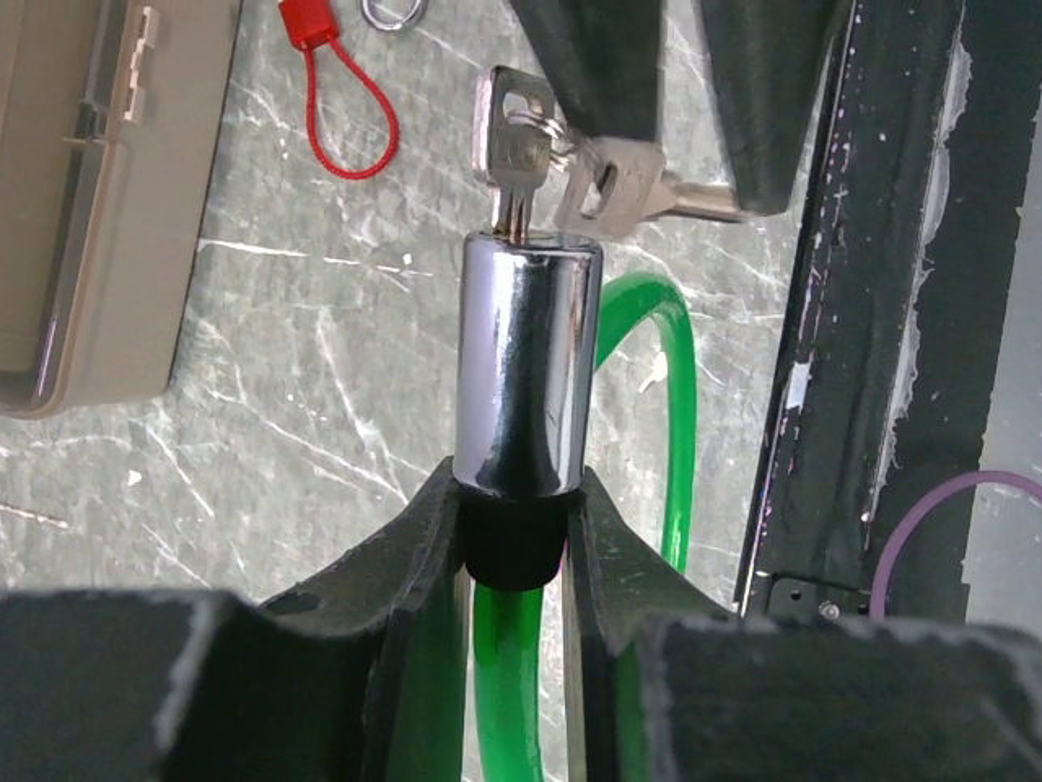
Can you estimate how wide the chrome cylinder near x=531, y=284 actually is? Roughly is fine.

2 centimeters.

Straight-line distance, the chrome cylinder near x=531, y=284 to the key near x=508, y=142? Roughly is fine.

2 centimeters.

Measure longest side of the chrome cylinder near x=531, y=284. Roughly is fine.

4 centimeters.

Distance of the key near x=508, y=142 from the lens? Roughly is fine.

10 centimeters.

